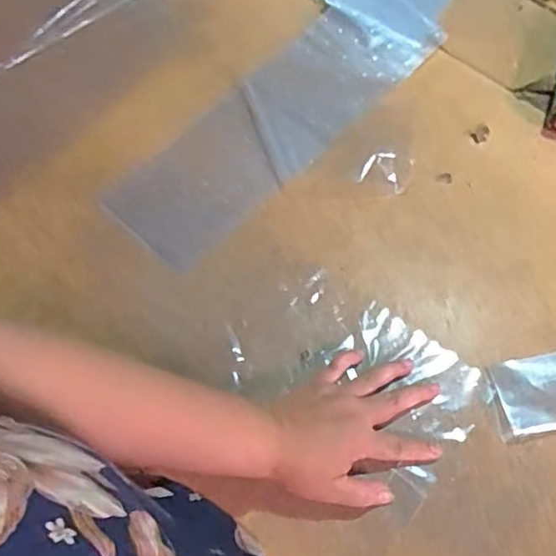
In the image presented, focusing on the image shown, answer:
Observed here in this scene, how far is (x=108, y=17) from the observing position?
699 mm

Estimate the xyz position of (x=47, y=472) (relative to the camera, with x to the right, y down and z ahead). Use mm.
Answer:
(-93, 81, 261)

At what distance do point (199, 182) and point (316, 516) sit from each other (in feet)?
1.069

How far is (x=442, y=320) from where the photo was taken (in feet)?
1.771

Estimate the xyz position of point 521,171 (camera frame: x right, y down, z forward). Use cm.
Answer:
(24.2, -10.2, 61.0)

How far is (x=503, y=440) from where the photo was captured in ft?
1.622

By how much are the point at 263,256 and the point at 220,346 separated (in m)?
0.092

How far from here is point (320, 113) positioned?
2.120ft

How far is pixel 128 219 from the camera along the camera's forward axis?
23.50 inches

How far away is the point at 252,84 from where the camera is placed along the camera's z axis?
65.6 centimetres

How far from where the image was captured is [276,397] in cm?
49.2

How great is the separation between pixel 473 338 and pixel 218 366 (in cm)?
22.1

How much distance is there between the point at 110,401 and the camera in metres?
0.362

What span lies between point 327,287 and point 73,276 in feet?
0.733

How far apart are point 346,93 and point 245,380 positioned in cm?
31.7

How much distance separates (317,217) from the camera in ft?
1.936

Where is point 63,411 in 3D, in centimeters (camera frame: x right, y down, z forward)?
(-11.4, 7.4, 34.7)
